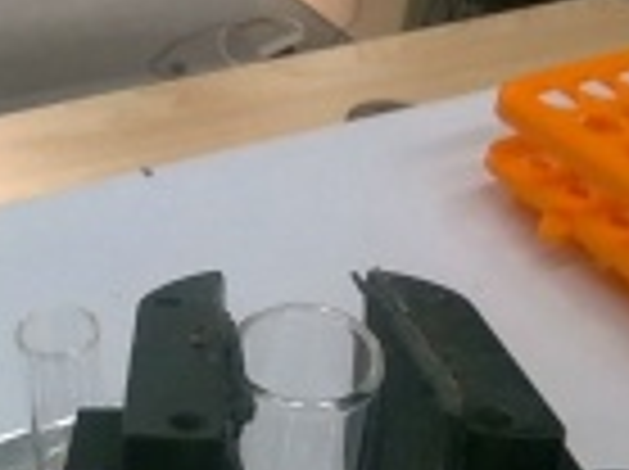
the spot at pixel (400, 164) range from camera = 17.6 inches.
real distance the spot at pixel (400, 164) to the spot at pixel (554, 61) = 7.5 inches.
viewer distance to the spot at pixel (296, 359) = 4.3 inches.
shallower of the spot at pixel (549, 350) and the spot at pixel (11, 119) = The spot at pixel (549, 350).
sensor-to-spot at pixel (513, 196) distance = 17.1 inches.
depth at the spot at pixel (79, 232) = 14.9 inches.
the spot at pixel (554, 61) depth value = 23.4 inches.
Euclidean the spot at pixel (11, 119)–the spot at pixel (549, 350) = 11.0 inches.
